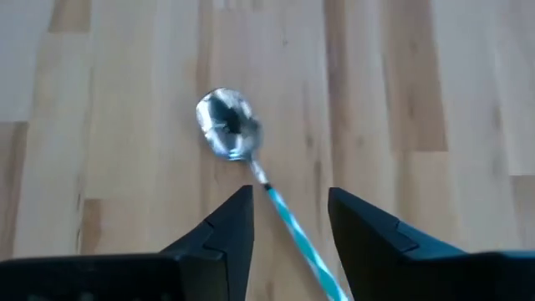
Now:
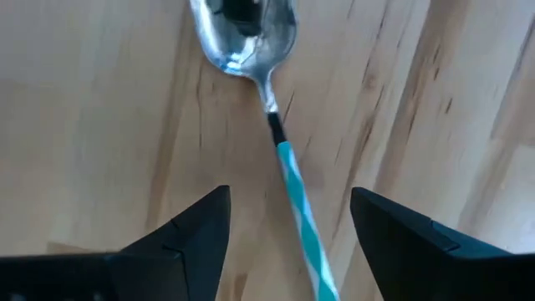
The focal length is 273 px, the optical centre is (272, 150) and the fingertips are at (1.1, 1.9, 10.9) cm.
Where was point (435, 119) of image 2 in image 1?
[356, 151]
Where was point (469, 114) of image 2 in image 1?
[374, 143]
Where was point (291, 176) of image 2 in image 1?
[280, 207]
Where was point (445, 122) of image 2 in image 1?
[363, 151]
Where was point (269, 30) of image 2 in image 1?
[247, 132]
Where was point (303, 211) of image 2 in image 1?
[294, 227]
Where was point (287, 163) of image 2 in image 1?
[275, 200]
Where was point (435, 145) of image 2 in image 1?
[361, 167]
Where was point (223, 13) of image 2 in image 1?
[222, 131]
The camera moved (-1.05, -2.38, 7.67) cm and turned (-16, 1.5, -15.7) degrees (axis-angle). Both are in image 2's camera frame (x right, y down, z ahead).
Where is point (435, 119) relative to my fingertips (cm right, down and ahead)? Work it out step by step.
Same point in image 1: (356, 151)
Lens distortion: small
Without the rotation = (356, 151) rotated by (16, -1.5, 15.7) degrees = (358, 97)
Parallax in x = 358 − 435 = -77 px
Pixels from centre = 358 − 272 = 86 px
Depth = (focal length × move right − pixels from centre × move ahead) / parallax = (273 × (-1.05) − 86 × 7.67) / (-77) = (-286.65 − 659.62) / (-77) = -946.27 / (-77) = 12.3 cm
Right of the camera = (x − centre x) × depth / focal length = (435 − 272) × 12.3 / 273 = 7.3 cm
Down from the camera = (y − centre y) × depth / focal length = (119 − 150) × 12.3 / 273 = -1.4 cm
Offset = (right, down, depth) − fingertips = (7.3, -1.4, 12.3) − (1.1, 1.9, 10.9) = (6.2, -3.3, 1.4) cm
If I closed now, would that point be between the fingertips? no
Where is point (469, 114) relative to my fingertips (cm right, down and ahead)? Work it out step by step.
Same point in image 1: (374, 143)
Lens distortion: small
Without the rotation = (374, 143) rotated by (16, -1.5, 15.7) degrees = (378, 94)
Parallax in x = 378 − 469 = -91 px
Pixels from centre = 378 − 272 = 106 px
Depth = (focal length × move right − pixels from centre × move ahead) / parallax = (273 × (-1.05) − 106 × 7.67) / (-91) = (-286.65 − 813.02) / (-91) = -1099.67 / (-91) = 12.1 cm
Right of the camera = (x − centre x) × depth / focal length = (469 − 272) × 12.1 / 273 = 8.7 cm
Down from the camera = (y − centre y) × depth / focal length = (114 − 150) × 12.1 / 273 = -1.6 cm
Offset = (right, down, depth) − fingertips = (8.7, -1.6, 12.1) − (1.1, 1.9, 10.9) = (7.6, -3.5, 1.2) cm
If I closed now, would that point be between the fingertips? no
